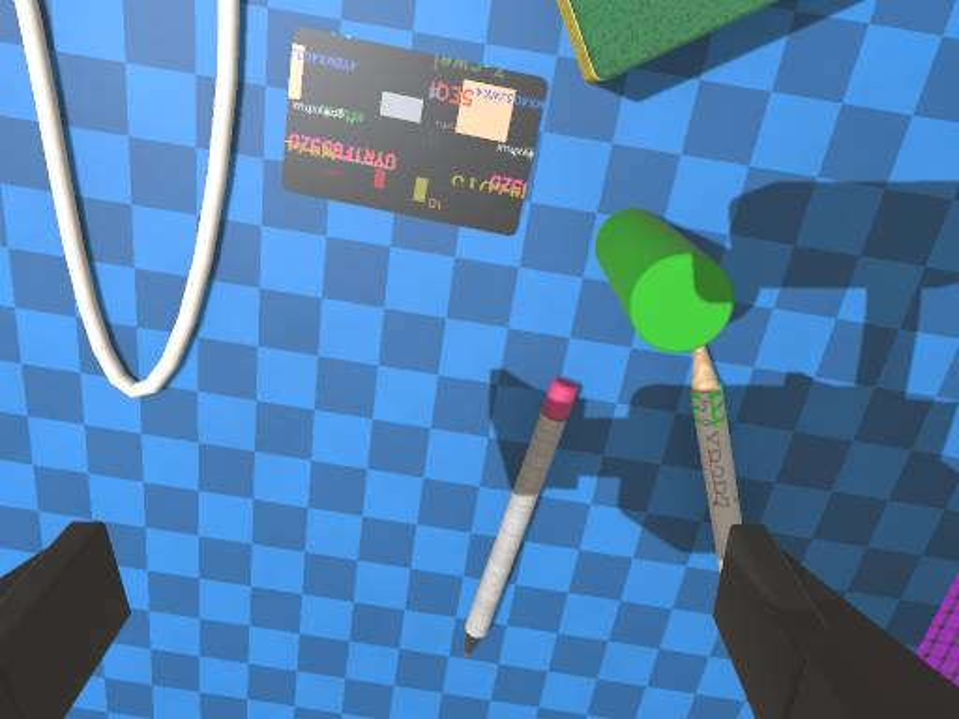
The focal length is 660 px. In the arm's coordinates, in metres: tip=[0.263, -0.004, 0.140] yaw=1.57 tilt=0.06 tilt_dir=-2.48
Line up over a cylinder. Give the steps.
Cylinder: pixel (663, 281)
Going straight down, the gripper lands at: (471, 301)
Offset right in the image ≈ 0.053 m
Offset up in the image ≈ 0.029 m
Image right, in the arm's axes = (cos(yaw), sin(yaw)) = (cos(1.57), sin(1.57)) = (0.001, 1.000)
Image up, in the arm's axes = (-sin(yaw), cos(yaw)) = (-1.000, 0.001)
Move = offset right × image right + offset up × image up = 0.053 × (0.001, 1.000) + 0.029 × (-1.000, 0.001) = (-0.029, 0.053) m
Target = tip + move = (0.263, -0.004) + (-0.029, 0.053) = (0.234, 0.049) m
Distance to move = √((-0.029)² + 0.053²) = 0.060 m
Already lined up (within 0.02 m)? 0.060 ≥ 0.02, so no
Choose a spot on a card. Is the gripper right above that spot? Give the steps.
Card: pixel (409, 132)
Going straight down, the gripper lands at: (471, 301)
Offset right in the image ≈ -0.021 m
Offset up in the image ≈ 0.061 m
Image right, in the arm's axes = (cos(yaw), sin(yaw)) = (cos(1.57), sin(1.57)) = (0.001, 1.000)
Image up, in the arm's axes = (-sin(yaw), cos(yaw)) = (-1.000, 0.001)
Move = offset right × image right + offset up × image up = -0.021 × (0.001, 1.000) + 0.061 × (-1.000, 0.001) = (-0.061, -0.021) m
Target = tip + move = (0.263, -0.004) + (-0.061, -0.021) = (0.202, -0.025) m
Distance to move = √((-0.061)² + (-0.021)²) = 0.065 m
Lined up (within 0.02 m)? 0.065 ≥ 0.02, so no
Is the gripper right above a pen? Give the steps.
Pen: pixel (519, 508)
Going straight down, the gripper lands at: (471, 301)
Offset right in the image ≈ 0.020 m
Offset up in the image ≈ -0.084 m
Image right, in the arm's axes = (cos(yaw), sin(yaw)) = (cos(1.57), sin(1.57)) = (0.001, 1.000)
Image up, in the arm's axes = (-sin(yaw), cos(yaw)) = (-1.000, 0.001)
Move = offset right × image right + offset up × image up = 0.020 × (0.001, 1.000) + (-0.084) × (-1.000, 0.001) = (0.084, 0.020) m
Target = tip + move = (0.263, -0.004) + (0.084, 0.020) = (0.347, 0.016) m
Distance to move = √(0.084² + 0.020²) = 0.086 m
Lined up (within 0.02 m)? 0.086 ≥ 0.02, so no
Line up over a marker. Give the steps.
Marker: pixel (714, 450)
Going straight down, the gripper lands at: (471, 301)
Offset right in the image ≈ 0.094 m
Offset up in the image ≈ -0.055 m
Image right, in the arm's axes = (cos(yaw), sin(yaw)) = (cos(1.57), sin(1.57)) = (0.001, 1.000)
Image up, in the arm's axes = (-sin(yaw), cos(yaw)) = (-1.000, 0.001)
Move = offset right × image right + offset up × image up = 0.094 × (0.001, 1.000) + (-0.055) × (-1.000, 0.001) = (0.055, 0.094) m
Target = tip + move = (0.263, -0.004) + (0.055, 0.094) = (0.318, 0.090) m
Distance to move = √(0.055² + 0.094²) = 0.109 m
Already lined up (within 0.02 m)? 0.109 ≥ 0.02, so no
